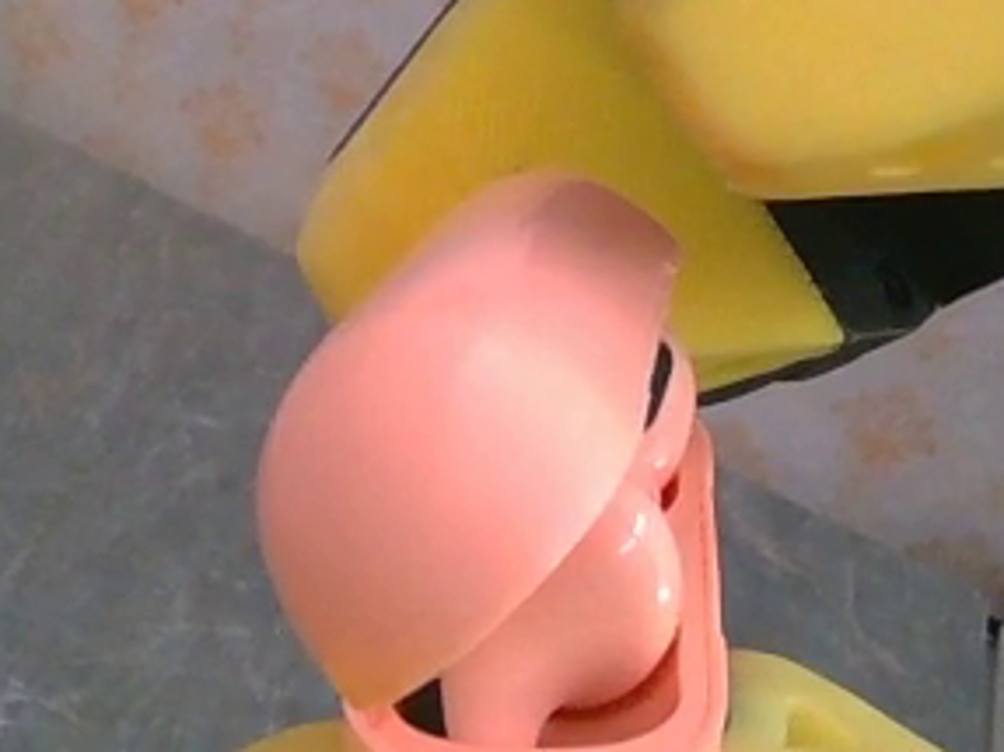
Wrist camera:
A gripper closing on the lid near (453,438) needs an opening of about 1.6 cm.
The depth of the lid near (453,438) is 6.5 cm.
